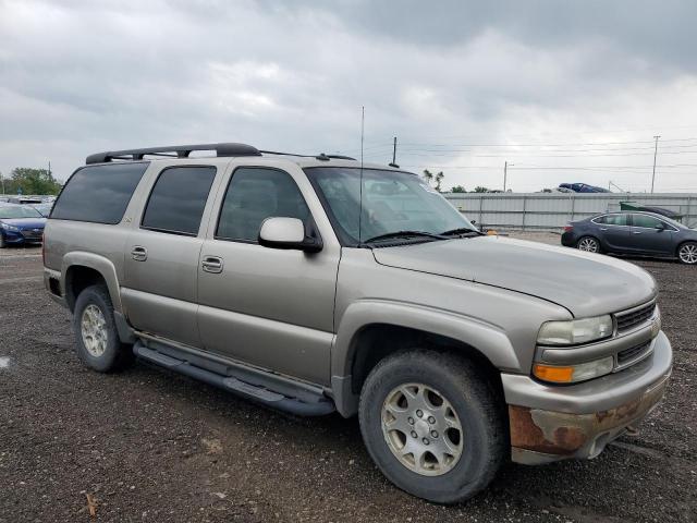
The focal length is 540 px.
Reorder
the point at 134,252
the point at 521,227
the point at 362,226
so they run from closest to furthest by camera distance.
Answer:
the point at 362,226
the point at 134,252
the point at 521,227

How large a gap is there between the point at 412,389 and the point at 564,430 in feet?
2.51

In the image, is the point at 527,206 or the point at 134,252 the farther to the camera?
the point at 527,206

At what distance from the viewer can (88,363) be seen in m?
4.95

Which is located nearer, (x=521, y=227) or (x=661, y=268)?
(x=661, y=268)

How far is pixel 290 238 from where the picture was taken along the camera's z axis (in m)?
3.01

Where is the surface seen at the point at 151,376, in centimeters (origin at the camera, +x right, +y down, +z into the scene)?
(-176, 103, 482)

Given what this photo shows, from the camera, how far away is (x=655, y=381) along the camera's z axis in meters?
2.74

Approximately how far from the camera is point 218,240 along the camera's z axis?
3688 millimetres

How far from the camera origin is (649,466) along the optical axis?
10.6 feet

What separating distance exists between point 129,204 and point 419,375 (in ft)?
9.92

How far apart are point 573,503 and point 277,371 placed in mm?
1823

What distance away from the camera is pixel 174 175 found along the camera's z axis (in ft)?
14.0

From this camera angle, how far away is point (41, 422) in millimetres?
3818

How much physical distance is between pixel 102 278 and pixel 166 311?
46.7 inches

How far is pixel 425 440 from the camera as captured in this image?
2.82m

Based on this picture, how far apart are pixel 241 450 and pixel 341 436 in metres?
0.68

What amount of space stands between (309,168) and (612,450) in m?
2.66

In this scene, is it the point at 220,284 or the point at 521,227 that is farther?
the point at 521,227

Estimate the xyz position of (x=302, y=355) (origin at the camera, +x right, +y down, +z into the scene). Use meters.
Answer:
(-0.27, 0.56, 3.19)

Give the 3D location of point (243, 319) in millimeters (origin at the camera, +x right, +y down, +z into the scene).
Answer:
(-676, 375, 3459)

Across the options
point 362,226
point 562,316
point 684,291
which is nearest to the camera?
point 562,316

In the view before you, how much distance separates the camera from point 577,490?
2.98 m
